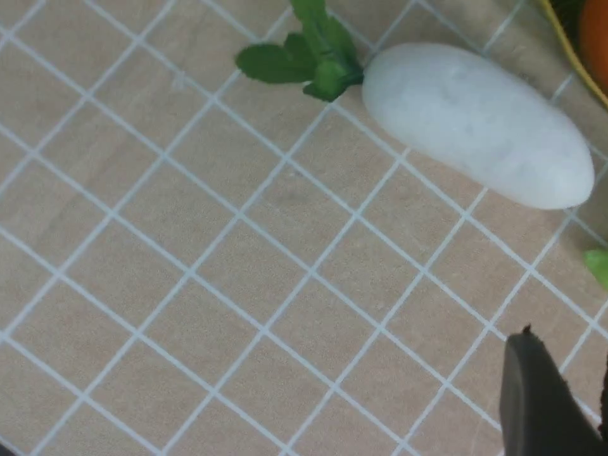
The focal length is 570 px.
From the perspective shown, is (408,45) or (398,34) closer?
(408,45)

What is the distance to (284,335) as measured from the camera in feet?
0.997

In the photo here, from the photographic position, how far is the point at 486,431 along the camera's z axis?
309 millimetres

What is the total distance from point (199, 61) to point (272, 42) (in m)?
0.040

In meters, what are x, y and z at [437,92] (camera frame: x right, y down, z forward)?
(0.062, -0.063, 0.265)

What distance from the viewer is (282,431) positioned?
0.988ft

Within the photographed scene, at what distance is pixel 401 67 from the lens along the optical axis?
0.882ft

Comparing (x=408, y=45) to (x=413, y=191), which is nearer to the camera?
(x=408, y=45)

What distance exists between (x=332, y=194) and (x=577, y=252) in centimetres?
14.7

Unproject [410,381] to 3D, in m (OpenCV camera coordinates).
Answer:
(0.058, 0.084, 0.308)

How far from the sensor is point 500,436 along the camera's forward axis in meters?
0.309

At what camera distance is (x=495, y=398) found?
1.021 ft

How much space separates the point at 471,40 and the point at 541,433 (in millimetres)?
291

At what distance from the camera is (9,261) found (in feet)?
0.967

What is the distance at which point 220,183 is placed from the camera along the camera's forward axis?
306mm

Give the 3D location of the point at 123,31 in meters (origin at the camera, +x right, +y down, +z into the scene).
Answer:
(-0.092, -0.101, 0.307)

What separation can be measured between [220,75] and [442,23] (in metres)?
0.128

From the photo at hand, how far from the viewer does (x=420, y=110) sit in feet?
0.882

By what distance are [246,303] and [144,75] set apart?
0.129 meters

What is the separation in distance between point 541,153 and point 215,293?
0.177m
